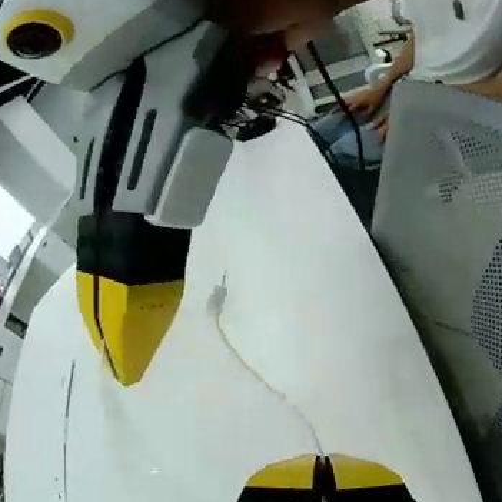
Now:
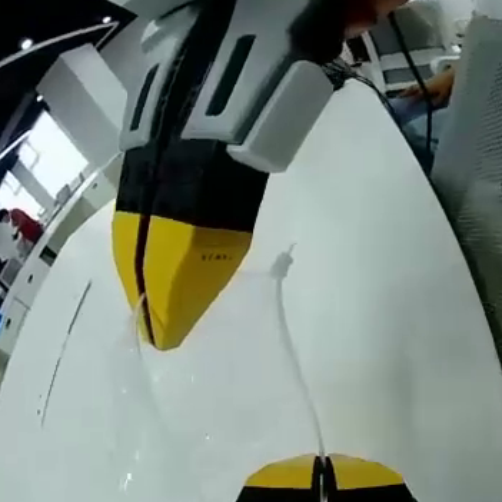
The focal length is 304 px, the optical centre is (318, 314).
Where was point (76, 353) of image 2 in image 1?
[81, 434]
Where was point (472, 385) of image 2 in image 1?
[427, 420]
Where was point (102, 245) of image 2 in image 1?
[72, 313]
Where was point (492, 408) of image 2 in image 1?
[445, 434]
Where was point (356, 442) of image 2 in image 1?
hidden
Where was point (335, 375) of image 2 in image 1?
[320, 429]
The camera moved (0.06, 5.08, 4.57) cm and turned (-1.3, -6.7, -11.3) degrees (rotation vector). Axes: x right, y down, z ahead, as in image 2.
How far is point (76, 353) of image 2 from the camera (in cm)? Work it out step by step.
Match in image 1: (81, 434)
Lens distortion: too large to triangulate
Depth ≈ 35.3 cm
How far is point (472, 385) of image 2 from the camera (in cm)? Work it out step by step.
Match in image 1: (427, 420)
Lens distortion: too large to triangulate
Depth ≈ 15.4 cm
